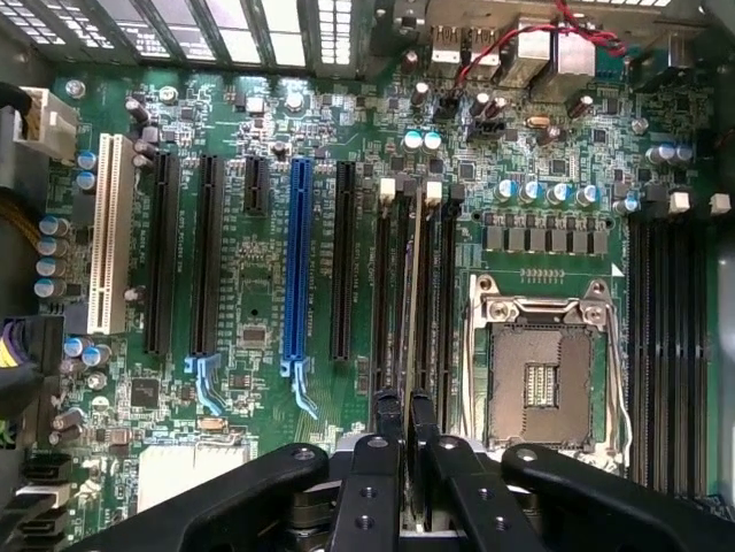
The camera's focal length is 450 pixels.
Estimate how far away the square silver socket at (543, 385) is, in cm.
22.0
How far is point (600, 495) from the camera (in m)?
0.087
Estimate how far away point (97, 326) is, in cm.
18.7
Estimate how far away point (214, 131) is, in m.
0.209
